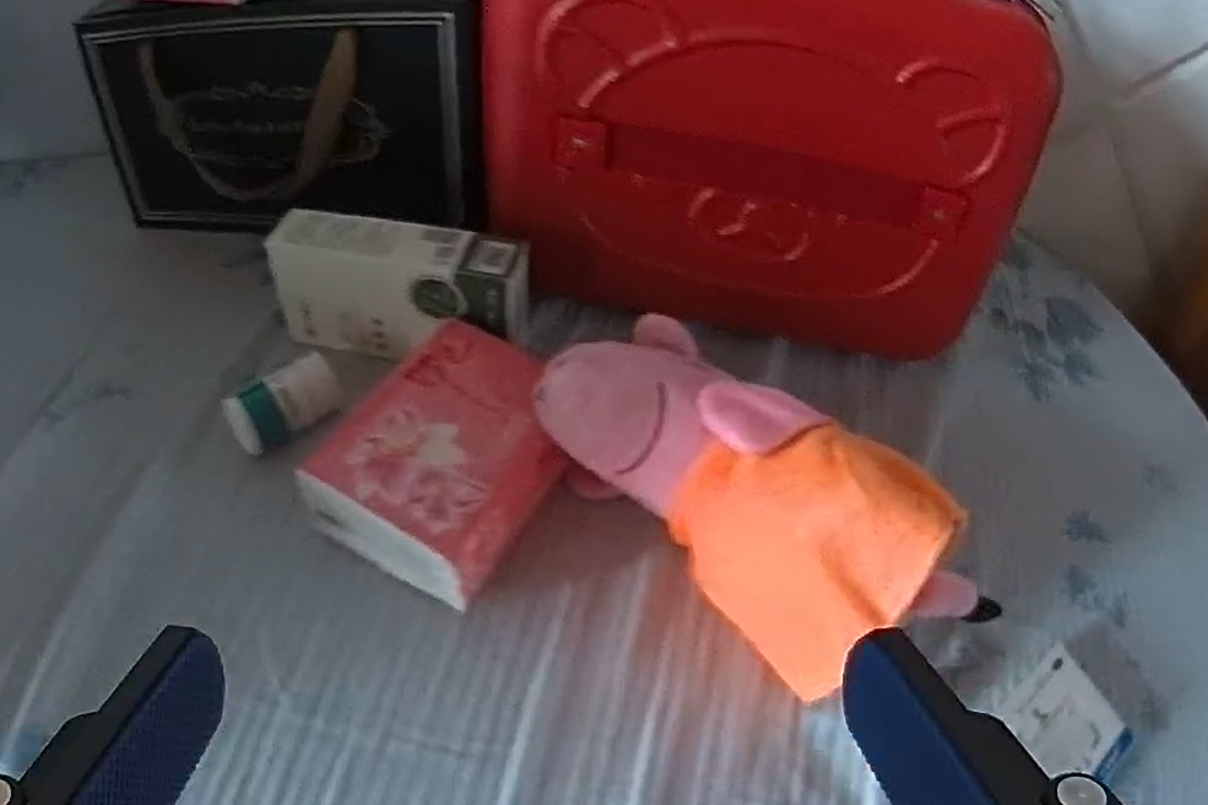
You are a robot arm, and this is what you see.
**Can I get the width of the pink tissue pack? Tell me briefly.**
Somewhere near 0.096 metres.

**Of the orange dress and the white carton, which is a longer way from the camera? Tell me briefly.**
It would be the white carton.

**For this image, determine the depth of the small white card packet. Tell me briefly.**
Depth: 0.272 metres.

